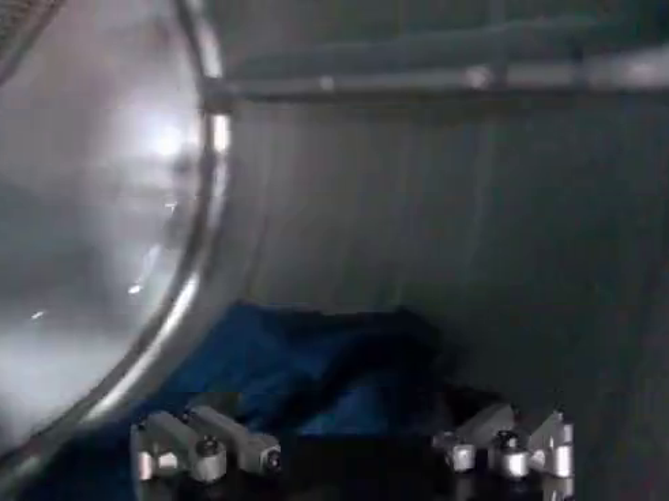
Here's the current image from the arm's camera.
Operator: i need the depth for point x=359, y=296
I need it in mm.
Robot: ~355 mm
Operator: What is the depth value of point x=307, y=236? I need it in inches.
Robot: ~15.0 in
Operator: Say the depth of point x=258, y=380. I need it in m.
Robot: ~0.340 m
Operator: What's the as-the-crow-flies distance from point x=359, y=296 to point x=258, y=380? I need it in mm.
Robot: ~101 mm
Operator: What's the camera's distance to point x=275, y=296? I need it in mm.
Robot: ~404 mm
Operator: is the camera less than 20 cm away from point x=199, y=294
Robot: no
